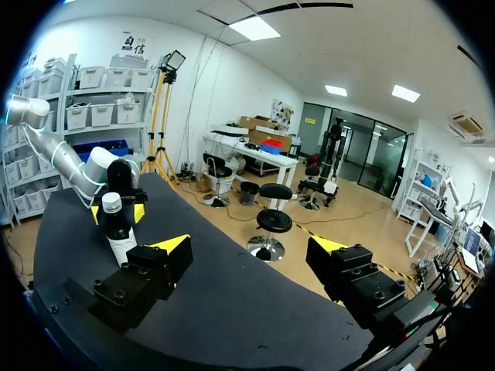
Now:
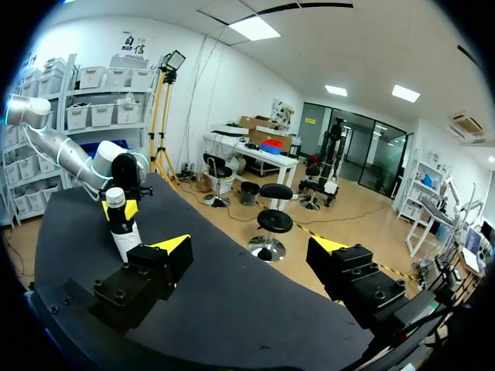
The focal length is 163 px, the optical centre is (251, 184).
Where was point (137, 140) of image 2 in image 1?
[137, 140]
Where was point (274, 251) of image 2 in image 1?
[274, 251]
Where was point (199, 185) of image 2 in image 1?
[199, 185]
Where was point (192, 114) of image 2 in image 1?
[191, 114]
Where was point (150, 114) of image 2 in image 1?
[150, 113]
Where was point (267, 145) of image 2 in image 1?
[266, 145]
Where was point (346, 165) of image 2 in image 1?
[345, 165]
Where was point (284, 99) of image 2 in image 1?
[284, 99]
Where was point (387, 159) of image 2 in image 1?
[386, 159]
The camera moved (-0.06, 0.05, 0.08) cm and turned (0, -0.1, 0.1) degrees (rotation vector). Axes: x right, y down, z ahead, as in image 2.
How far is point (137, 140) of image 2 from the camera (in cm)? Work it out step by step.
In image 1: (137, 140)
Lens distortion: too large to triangulate
Depth ≈ 172.8 cm
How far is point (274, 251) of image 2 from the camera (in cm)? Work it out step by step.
In image 1: (274, 251)
Lens distortion: small
Corrected for the turn = (274, 251) rotated by (0, 0.1, -0.1) degrees = (274, 251)
Disparity in x = 274 − 274 = 0 px, too small to triangulate
Depth ≈ 140.2 cm
